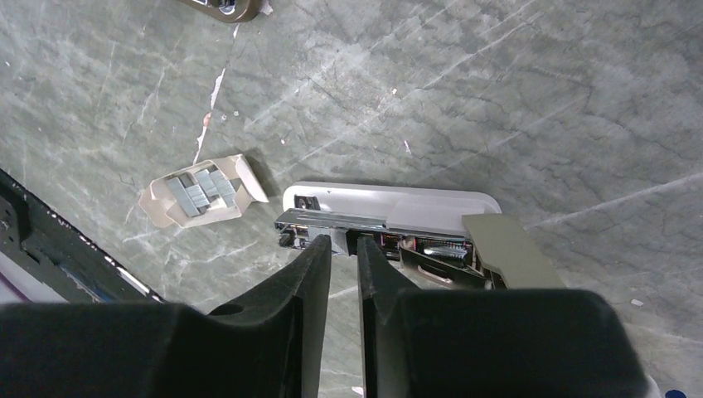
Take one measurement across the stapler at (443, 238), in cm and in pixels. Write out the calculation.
Actual span ≈ 10.7 cm
Edge pixels: (275, 227), (535, 245)
Span in pixels = √((535 − 275)² + (245 − 227)²) = 261 px
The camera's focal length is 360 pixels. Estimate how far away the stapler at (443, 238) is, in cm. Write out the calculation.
Depth = focal length × actual span ÷ span in pixels = 360 × 10.7 ÷ 261 = 14.8 cm
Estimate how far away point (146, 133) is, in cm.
21.7
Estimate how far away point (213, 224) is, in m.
0.23
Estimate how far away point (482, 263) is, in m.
0.11
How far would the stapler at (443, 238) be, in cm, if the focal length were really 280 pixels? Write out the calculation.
Depth = focal length × actual span ÷ span in pixels = 280 × 10.7 ÷ 261 = 11.5 cm
